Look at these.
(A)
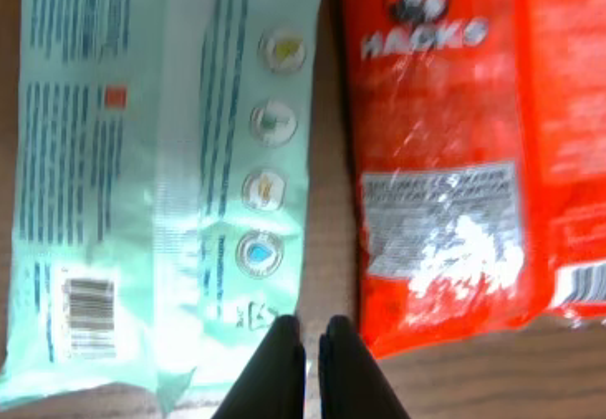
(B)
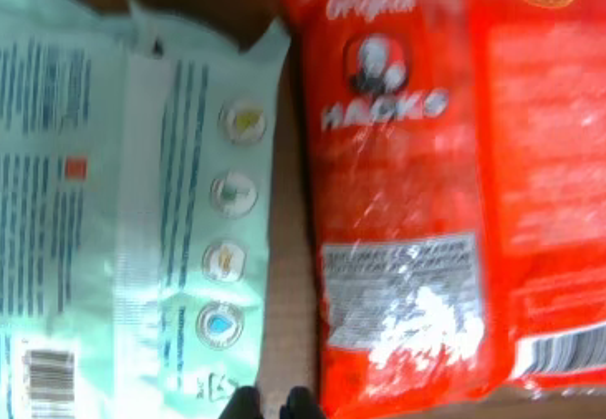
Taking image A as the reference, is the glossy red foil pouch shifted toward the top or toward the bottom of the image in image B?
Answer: toward the bottom
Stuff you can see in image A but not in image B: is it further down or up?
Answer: down
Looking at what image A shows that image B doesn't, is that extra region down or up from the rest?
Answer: down
